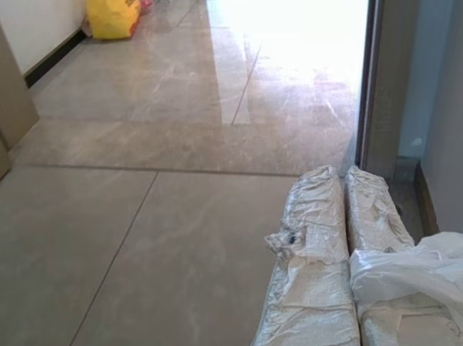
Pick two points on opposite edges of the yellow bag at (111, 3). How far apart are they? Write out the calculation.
True span ≈ 21.4 cm
Edges: (86, 6), (137, 1)
Span in the image = √((137 − 86)² + (6 − 1)²) = 51 px
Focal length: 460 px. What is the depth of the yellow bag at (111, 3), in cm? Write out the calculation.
Depth = focal length × true span ÷ span in the image = 460 × 21.4 ÷ 51 = 193.0 cm
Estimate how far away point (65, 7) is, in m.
1.881
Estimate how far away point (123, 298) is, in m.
0.944
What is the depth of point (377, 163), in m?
1.205
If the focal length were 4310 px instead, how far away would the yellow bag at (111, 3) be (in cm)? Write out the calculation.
Depth = focal length × true span ÷ span in the image = 4310 × 21.4 ÷ 51 = 1808.5 cm
